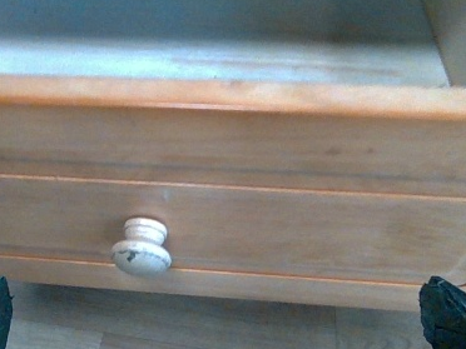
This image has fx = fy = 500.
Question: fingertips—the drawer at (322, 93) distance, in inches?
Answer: About 3.2 in straight-line.

